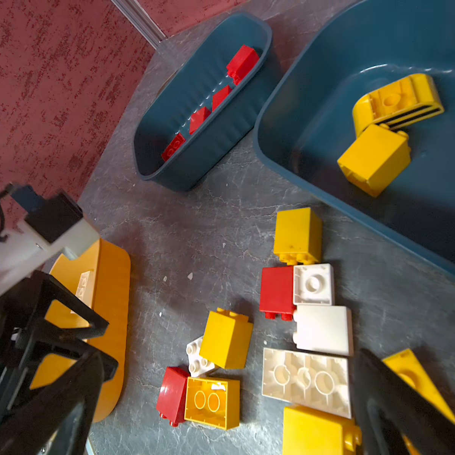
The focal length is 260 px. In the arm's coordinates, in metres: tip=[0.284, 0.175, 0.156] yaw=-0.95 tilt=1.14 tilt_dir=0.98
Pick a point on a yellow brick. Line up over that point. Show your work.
Yellow brick: at (299, 225)
Going straight down, the gripper lands at: (326, 375)
Offset right in the picture ≈ 0.004 m
Offset up in the picture ≈ 0.105 m
Picture right, in the arm's axes = (cos(yaw), sin(yaw)) = (cos(-0.95), sin(-0.95)) = (0.582, -0.813)
Picture up, in the arm's axes = (-sin(yaw), cos(yaw)) = (0.813, 0.582)
Move = offset right · picture right + offset up · picture up = 0.004 · (0.582, -0.813) + 0.105 · (0.813, 0.582) = (0.088, 0.058) m
Goal = tip + move = (0.284, 0.175) + (0.088, 0.058) = (0.372, 0.233) m
Distance to move = √(0.088² + 0.058²) = 0.105 m
Lined up before moving (within 0.02 m)? 0.105 ≥ 0.02, so no
